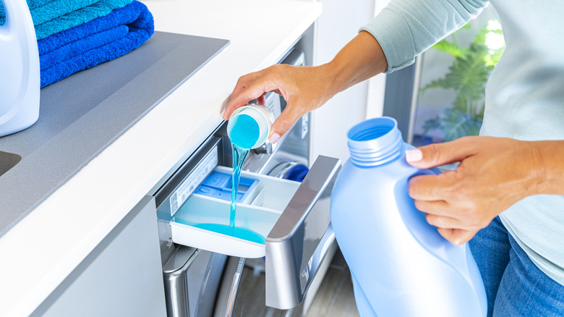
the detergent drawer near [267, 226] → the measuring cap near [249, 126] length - 126 mm
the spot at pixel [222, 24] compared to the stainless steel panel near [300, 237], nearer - the stainless steel panel near [300, 237]
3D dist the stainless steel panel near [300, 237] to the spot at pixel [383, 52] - 307 mm
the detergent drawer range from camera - 1058 mm
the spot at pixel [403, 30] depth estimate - 1159 mm
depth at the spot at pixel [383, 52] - 1162 mm
